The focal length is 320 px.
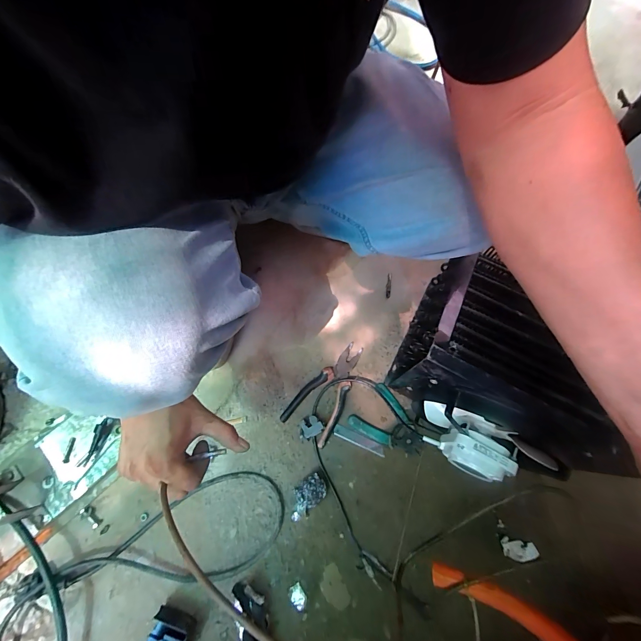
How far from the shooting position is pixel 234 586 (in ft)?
1.582

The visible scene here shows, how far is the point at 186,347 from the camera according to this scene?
20.1cm

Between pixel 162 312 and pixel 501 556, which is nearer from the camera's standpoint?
pixel 162 312

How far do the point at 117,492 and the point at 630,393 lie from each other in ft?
2.181

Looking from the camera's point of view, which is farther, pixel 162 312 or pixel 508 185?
pixel 508 185

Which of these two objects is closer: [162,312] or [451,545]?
[162,312]

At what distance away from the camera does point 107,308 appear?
177mm

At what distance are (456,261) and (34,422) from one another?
767 millimetres

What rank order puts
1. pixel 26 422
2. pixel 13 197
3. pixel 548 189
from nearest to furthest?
pixel 13 197, pixel 548 189, pixel 26 422

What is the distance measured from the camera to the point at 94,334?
6.91 inches

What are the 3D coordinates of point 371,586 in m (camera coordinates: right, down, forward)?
(0.078, 0.407, 0.489)

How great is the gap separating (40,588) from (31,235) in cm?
56.0

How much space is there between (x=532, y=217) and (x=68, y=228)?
1.001ft

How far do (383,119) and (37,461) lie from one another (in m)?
0.705

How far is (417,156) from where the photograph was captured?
322mm

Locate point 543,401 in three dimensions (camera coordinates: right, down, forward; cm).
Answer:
(26.4, 9.6, 38.0)

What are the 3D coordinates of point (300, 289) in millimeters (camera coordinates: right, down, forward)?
(-41, -64, 660)

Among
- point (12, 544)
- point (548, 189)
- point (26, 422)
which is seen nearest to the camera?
point (548, 189)

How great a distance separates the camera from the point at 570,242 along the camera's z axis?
0.734 feet

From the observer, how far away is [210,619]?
475mm

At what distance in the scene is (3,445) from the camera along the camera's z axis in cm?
53.1

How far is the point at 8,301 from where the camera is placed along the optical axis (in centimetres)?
18.3

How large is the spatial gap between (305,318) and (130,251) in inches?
17.73
